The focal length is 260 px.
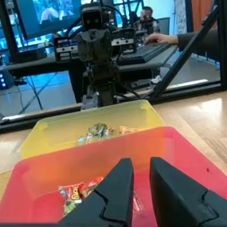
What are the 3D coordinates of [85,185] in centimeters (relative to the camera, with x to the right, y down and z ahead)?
(-4.4, 11.1, 39.5)

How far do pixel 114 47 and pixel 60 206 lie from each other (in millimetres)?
360

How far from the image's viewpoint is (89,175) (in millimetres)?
433

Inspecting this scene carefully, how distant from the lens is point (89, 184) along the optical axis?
1.282 feet

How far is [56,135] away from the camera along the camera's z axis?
59.1cm

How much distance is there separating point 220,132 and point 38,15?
1.063 meters

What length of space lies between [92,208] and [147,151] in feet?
1.244

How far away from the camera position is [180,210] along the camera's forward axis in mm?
69

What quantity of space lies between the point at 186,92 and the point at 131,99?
0.169 meters

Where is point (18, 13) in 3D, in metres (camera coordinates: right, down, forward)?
(-0.413, -0.436, 1.131)

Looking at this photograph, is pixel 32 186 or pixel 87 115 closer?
pixel 32 186

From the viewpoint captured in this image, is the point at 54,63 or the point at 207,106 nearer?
the point at 207,106

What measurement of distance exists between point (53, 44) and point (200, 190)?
0.559 metres

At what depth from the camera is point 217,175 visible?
28.8cm

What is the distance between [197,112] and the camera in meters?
0.652

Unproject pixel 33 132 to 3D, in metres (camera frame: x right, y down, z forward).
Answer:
(-0.170, 0.040, 0.551)

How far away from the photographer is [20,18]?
1136 millimetres

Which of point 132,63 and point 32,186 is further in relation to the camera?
point 132,63

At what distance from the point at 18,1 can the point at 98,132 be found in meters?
0.860

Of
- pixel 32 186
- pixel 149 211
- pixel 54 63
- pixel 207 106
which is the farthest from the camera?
pixel 54 63

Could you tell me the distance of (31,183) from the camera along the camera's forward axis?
16.17 inches

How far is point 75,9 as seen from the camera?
1640 millimetres

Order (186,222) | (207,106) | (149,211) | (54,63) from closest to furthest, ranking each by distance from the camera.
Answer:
(186,222), (149,211), (207,106), (54,63)
